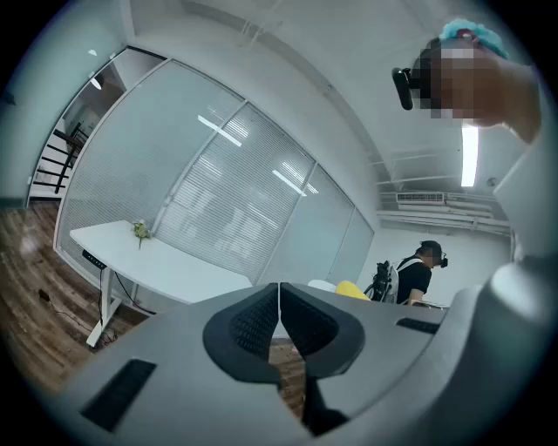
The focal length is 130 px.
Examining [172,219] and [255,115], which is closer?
[172,219]

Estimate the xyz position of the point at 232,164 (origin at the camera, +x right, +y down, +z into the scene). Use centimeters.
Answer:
(-42.5, -52.7, 110.7)

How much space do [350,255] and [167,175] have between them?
2684mm

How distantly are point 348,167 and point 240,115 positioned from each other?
1.74 meters

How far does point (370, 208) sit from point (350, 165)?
3.462ft

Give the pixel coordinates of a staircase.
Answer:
(53, 166)

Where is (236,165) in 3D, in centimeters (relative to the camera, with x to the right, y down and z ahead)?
(-39.0, -51.7, 113.0)

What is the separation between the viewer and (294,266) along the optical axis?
60.19 inches

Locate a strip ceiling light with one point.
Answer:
(469, 154)

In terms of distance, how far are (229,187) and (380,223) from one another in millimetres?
3290

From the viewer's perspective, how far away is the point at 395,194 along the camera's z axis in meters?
2.39

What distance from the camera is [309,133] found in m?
1.48

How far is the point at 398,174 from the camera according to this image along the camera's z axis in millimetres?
1974

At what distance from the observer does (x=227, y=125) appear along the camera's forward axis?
3.382 feet

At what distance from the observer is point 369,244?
98.90 inches

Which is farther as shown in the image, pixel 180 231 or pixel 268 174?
pixel 268 174

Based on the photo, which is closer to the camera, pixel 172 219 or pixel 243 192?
pixel 172 219

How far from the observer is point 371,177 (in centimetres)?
236.0

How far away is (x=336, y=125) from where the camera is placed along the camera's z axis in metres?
1.73
